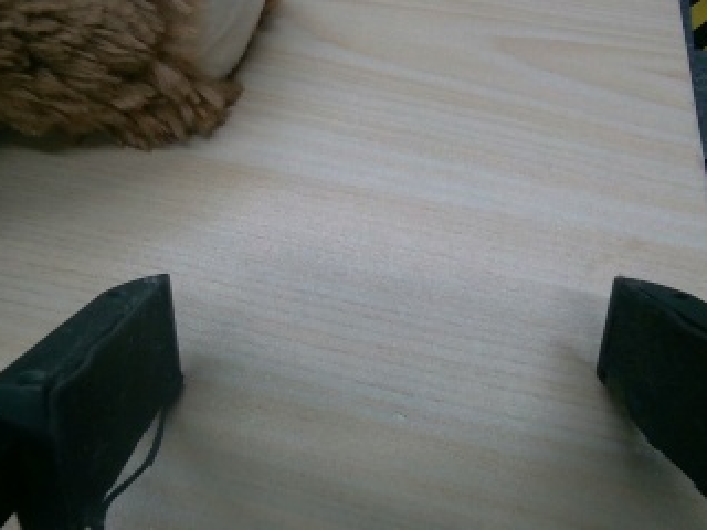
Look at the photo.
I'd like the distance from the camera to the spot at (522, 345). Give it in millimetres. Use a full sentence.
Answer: The spot at (522, 345) has a depth from the camera of 103 millimetres.
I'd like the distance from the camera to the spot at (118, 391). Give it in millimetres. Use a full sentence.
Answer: The spot at (118, 391) has a depth from the camera of 66 millimetres.
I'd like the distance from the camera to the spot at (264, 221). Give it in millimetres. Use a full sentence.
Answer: The spot at (264, 221) has a depth from the camera of 117 millimetres.
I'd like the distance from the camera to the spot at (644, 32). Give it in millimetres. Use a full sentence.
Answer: The spot at (644, 32) has a depth from the camera of 152 millimetres.
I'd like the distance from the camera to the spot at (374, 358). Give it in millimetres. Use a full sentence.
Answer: The spot at (374, 358) has a depth from the camera of 101 millimetres.
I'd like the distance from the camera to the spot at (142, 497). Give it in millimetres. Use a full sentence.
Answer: The spot at (142, 497) has a depth from the camera of 88 millimetres.
